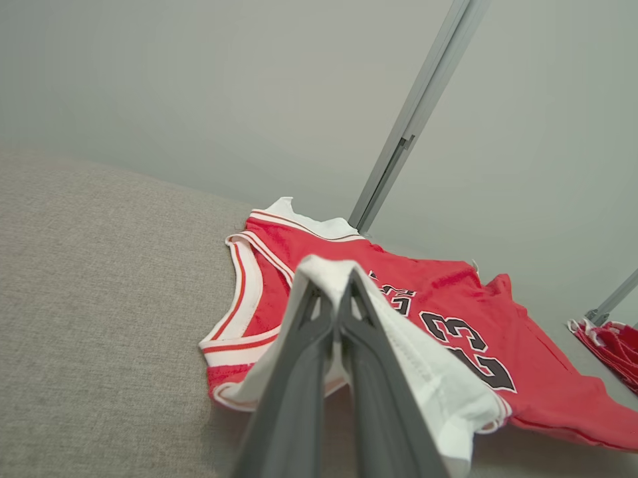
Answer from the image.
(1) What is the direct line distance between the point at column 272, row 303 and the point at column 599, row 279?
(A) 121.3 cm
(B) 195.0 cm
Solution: (A) 121.3 cm
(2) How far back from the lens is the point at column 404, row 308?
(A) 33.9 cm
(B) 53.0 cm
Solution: (A) 33.9 cm
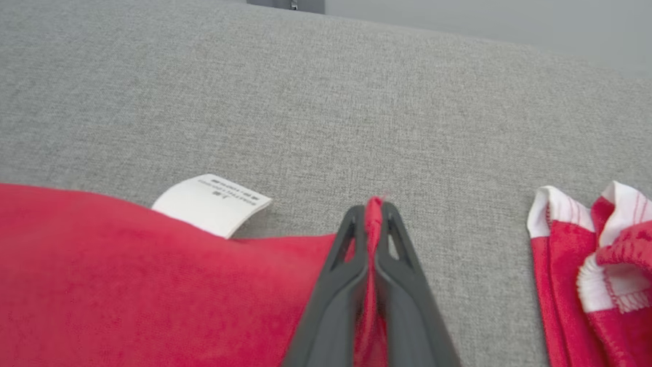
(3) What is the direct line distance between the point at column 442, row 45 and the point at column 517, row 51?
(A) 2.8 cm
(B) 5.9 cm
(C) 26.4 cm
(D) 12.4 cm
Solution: (B) 5.9 cm
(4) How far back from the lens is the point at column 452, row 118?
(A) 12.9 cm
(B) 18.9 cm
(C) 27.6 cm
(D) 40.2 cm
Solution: (B) 18.9 cm
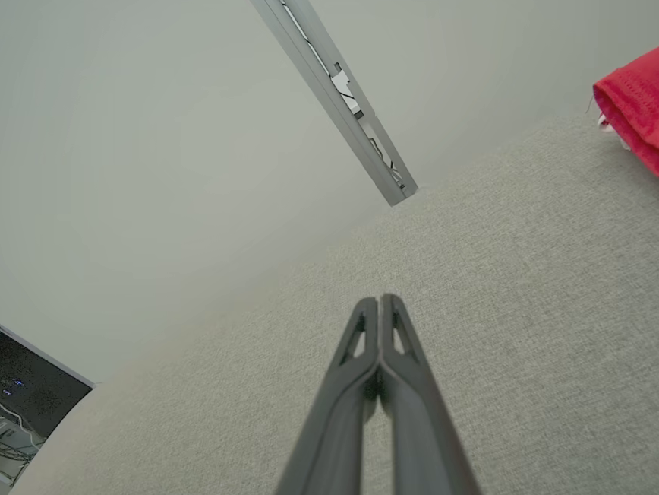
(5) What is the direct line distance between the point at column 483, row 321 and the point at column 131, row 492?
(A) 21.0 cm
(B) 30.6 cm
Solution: (B) 30.6 cm
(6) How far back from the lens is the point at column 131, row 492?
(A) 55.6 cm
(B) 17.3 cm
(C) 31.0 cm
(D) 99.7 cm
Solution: (C) 31.0 cm
